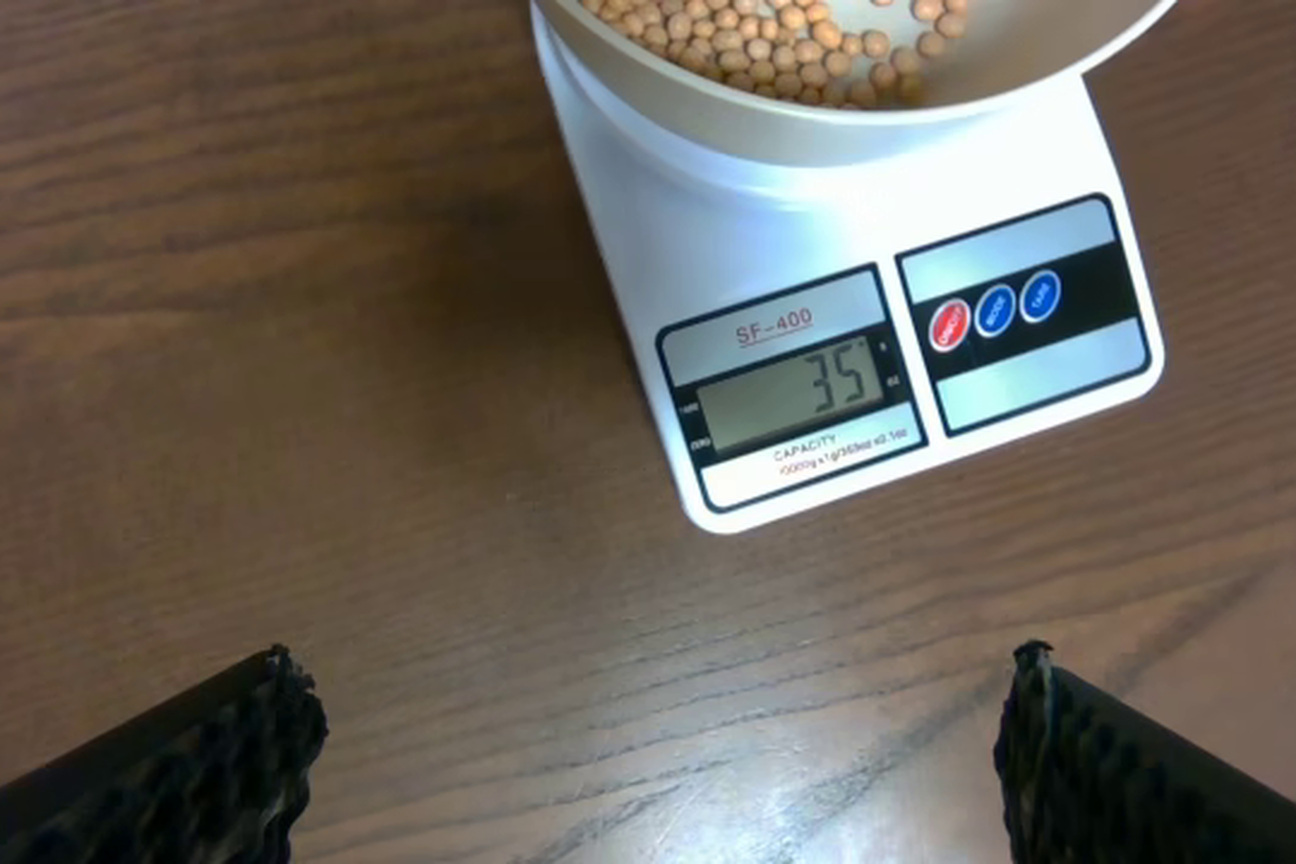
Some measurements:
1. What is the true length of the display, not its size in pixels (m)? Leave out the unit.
0.05
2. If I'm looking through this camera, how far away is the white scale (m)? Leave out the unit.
0.22
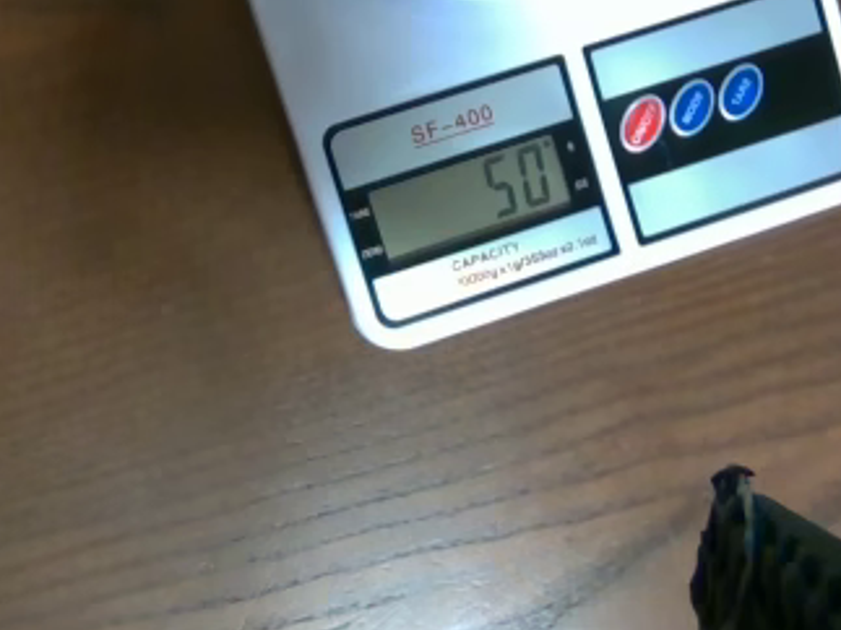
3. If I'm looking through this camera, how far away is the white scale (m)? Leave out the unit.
0.22
